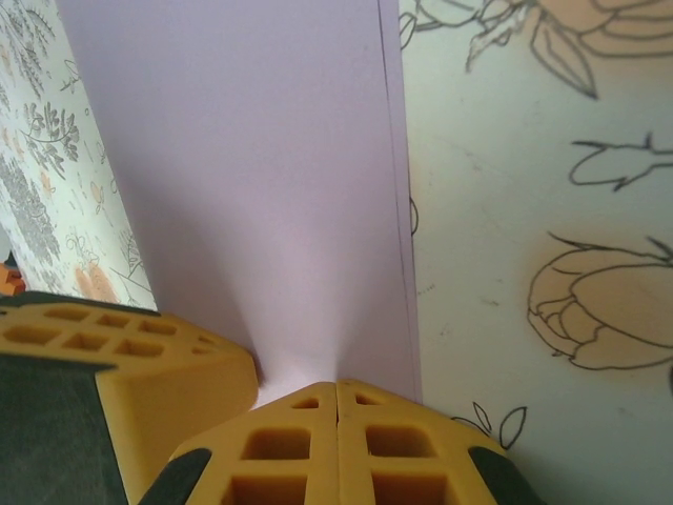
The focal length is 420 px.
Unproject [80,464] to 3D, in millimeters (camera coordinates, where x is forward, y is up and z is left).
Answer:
(83, -43, 52)

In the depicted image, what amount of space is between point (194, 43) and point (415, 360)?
0.080m

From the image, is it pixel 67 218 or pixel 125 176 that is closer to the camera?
pixel 125 176

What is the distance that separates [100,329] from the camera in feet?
0.344

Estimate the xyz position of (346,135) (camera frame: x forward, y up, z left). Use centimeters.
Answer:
(6.7, 1.9, -0.1)

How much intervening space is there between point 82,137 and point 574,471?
186mm

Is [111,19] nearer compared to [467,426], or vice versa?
[467,426]

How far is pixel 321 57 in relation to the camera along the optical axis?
66mm

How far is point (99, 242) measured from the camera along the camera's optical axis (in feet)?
0.648

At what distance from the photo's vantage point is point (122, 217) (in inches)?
6.30

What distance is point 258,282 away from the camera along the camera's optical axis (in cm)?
10.2

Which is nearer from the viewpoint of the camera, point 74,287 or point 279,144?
point 279,144

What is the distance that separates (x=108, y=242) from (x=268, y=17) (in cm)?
15.1

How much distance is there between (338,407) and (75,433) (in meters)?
0.053

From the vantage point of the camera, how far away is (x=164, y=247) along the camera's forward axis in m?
0.138

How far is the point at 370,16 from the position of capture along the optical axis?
2.26 inches

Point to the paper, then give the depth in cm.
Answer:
(253, 158), 8.7 cm

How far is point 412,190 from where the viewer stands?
62 millimetres
